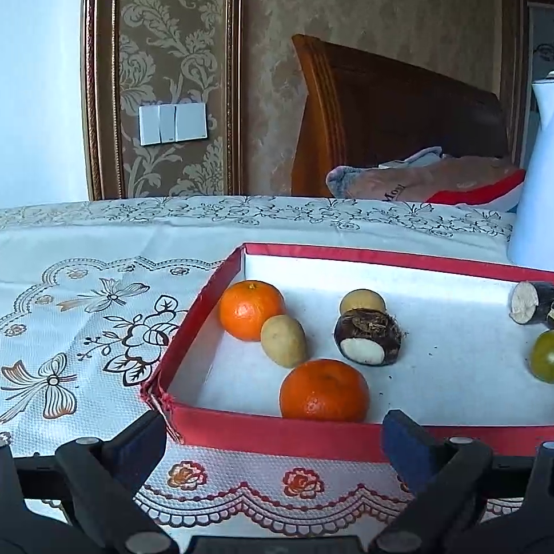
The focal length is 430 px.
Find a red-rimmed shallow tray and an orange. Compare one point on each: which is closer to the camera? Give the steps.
Red-rimmed shallow tray: at (461, 377), depth ~ 25.0 cm
Orange: at (322, 389), depth ~ 19.3 cm
Compare the depths: 19.3 < 25.0
Answer: orange
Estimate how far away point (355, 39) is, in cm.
125.0
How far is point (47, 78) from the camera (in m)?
0.686
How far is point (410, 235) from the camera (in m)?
0.486
